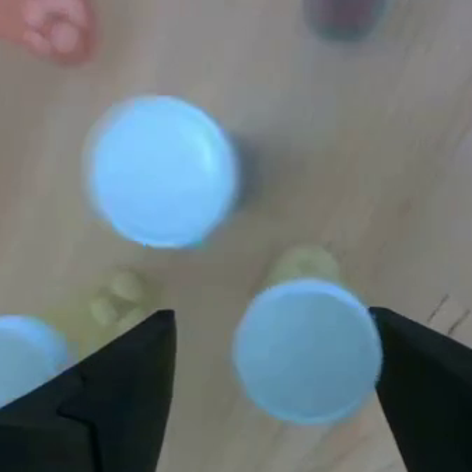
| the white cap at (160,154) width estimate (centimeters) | 3 |
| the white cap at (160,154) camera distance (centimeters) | 8 |
